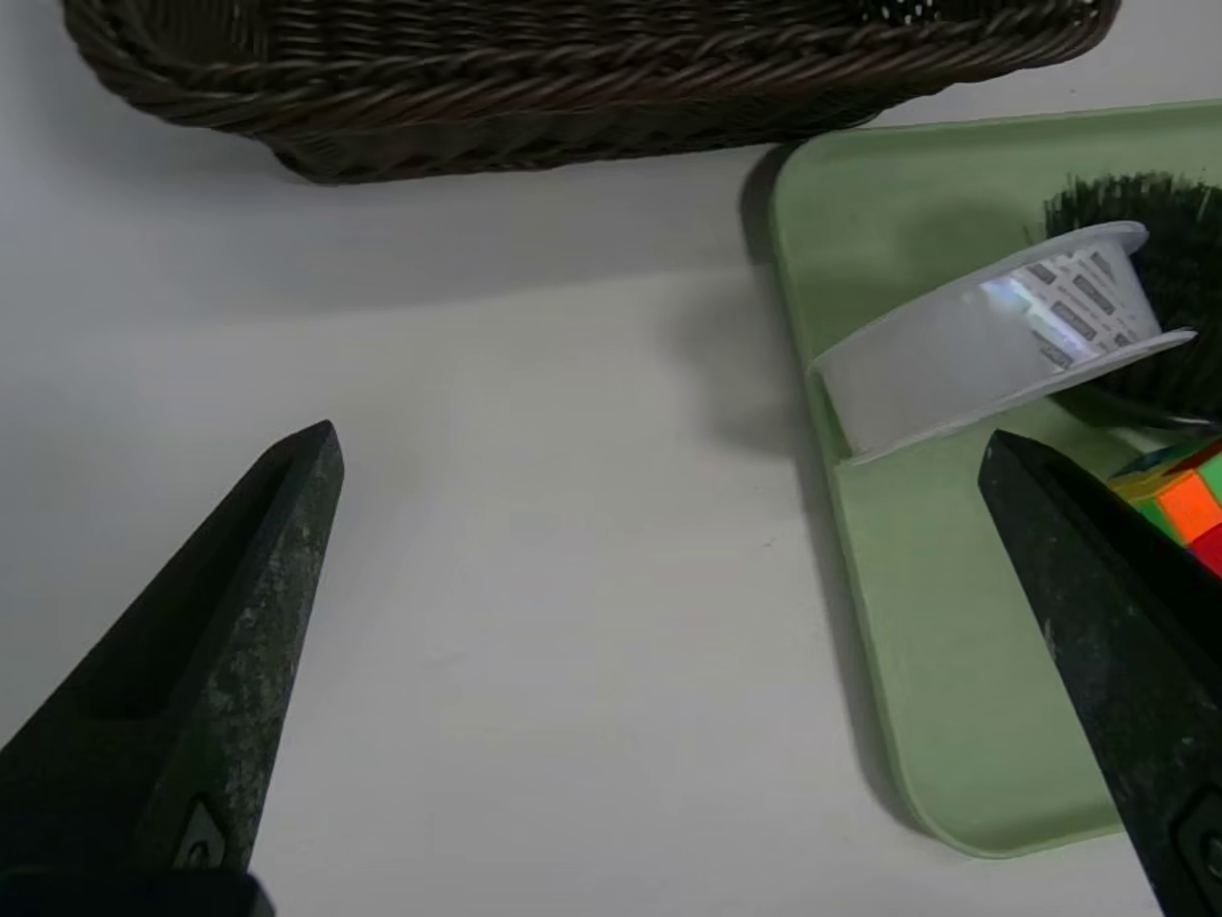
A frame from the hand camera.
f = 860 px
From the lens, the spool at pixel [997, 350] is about 8.9 inches away.
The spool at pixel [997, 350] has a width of 1.5 inches.
